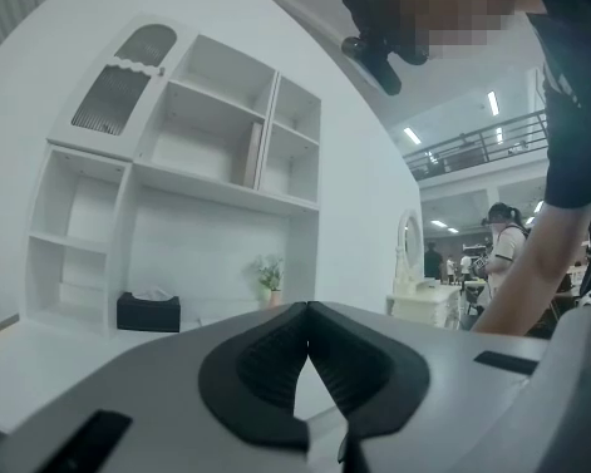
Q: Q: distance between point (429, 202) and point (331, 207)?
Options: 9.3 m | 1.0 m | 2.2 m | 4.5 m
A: 4.5 m
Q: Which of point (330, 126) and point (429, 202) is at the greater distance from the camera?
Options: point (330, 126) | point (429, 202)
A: point (429, 202)
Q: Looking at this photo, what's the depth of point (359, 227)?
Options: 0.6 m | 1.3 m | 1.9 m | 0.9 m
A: 1.3 m
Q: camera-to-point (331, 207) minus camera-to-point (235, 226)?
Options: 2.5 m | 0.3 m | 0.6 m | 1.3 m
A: 0.3 m
